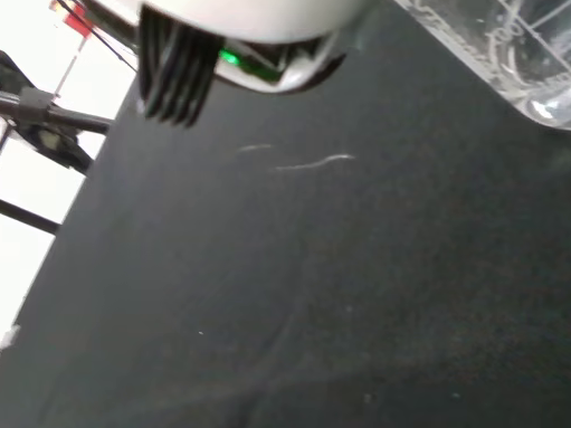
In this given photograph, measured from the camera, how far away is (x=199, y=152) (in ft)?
1.411

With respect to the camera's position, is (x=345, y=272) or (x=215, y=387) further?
(x=215, y=387)

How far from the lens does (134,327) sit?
0.359m

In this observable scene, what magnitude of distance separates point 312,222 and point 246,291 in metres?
0.041

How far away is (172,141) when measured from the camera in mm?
499

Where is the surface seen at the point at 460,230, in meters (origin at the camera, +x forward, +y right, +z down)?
(0.184, 0.048, 0.005)

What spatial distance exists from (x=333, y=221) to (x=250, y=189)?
0.294ft

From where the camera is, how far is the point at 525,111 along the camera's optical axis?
170 millimetres

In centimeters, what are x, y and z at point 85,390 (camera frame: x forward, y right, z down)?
(37.3, -10.8, 9.5)

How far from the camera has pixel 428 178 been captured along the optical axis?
0.686 ft

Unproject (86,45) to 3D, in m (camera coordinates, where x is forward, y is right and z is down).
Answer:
(5.546, -1.575, -1.342)

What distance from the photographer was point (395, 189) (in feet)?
0.726

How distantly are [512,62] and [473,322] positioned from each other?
0.061m

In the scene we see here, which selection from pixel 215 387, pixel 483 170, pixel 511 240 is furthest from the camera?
pixel 215 387

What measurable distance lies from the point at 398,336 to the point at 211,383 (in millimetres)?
99

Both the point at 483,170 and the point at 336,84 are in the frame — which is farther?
the point at 336,84

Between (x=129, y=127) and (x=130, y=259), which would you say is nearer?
(x=130, y=259)

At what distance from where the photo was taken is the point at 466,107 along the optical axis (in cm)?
21.2

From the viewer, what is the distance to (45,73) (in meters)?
5.330

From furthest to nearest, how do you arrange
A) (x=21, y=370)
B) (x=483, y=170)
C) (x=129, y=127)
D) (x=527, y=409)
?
1. (x=129, y=127)
2. (x=21, y=370)
3. (x=483, y=170)
4. (x=527, y=409)

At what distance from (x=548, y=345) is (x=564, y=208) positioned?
3.4cm

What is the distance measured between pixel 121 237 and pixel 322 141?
0.237 metres

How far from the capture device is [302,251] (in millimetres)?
252
